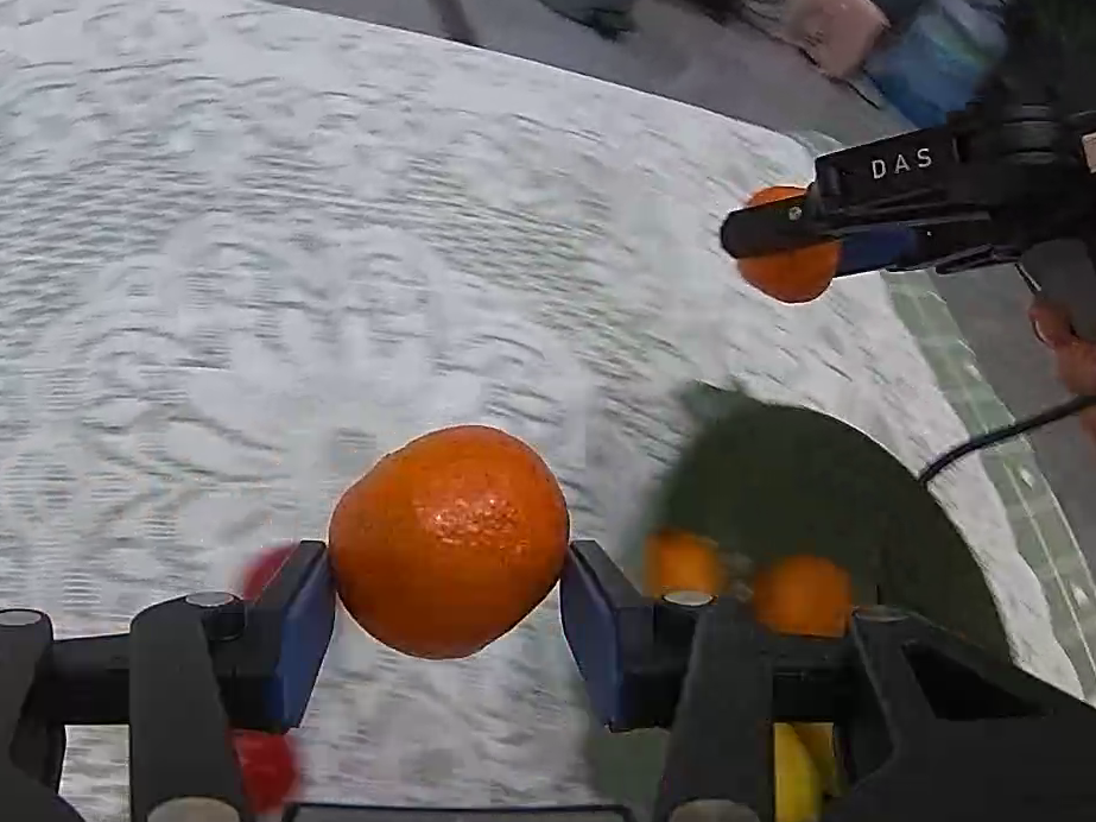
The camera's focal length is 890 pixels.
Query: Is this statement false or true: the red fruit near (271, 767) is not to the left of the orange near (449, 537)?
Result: false
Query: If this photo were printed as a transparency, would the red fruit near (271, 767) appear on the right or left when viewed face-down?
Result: right
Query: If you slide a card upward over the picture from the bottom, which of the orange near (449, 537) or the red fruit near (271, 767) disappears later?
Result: the orange
